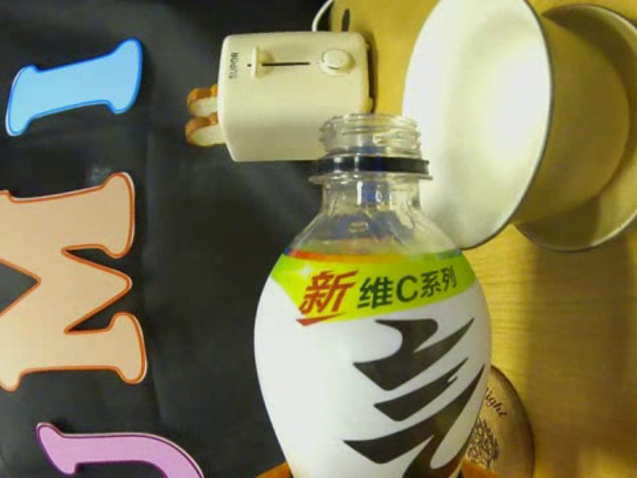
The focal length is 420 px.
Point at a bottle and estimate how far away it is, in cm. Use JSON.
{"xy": [371, 307], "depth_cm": 8.1}
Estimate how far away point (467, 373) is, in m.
0.087
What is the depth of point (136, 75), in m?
0.565
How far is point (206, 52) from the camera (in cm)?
58.2
